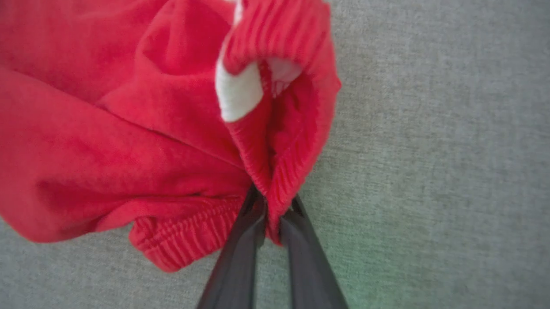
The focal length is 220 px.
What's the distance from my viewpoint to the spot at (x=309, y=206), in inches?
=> Looks like 4.0 in.
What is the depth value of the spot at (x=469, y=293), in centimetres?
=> It's roughly 9.4 cm from the lens.
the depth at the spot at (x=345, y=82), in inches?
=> Depth: 4.3 in.
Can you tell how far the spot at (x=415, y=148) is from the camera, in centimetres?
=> Its depth is about 10.2 cm.
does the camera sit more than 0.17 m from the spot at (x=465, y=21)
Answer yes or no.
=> no
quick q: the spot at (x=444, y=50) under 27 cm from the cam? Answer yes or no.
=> yes
